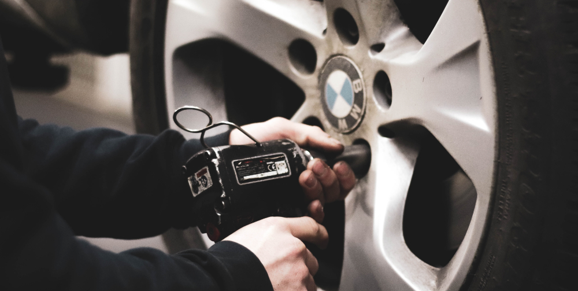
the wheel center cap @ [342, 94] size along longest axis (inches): 3
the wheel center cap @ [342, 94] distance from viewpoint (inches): 29
